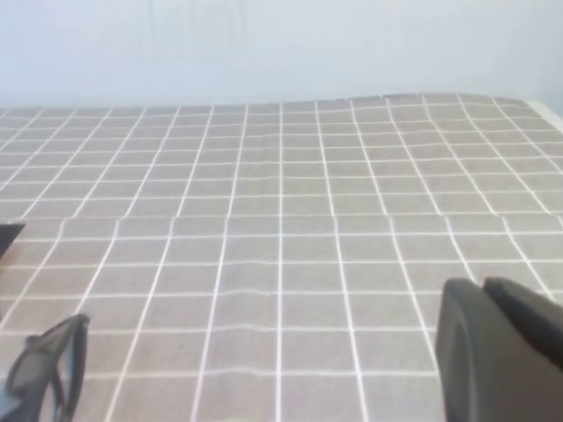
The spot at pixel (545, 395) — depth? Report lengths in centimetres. About 4.8 cm.
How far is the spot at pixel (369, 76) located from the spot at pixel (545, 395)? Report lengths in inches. About 29.2 in.
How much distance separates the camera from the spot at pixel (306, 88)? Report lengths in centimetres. About 75.5 cm.
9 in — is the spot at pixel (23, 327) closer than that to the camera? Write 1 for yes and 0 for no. 0
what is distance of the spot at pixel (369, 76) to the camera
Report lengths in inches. About 29.5 in.
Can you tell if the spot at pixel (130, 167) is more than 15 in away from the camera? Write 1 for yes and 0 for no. 1
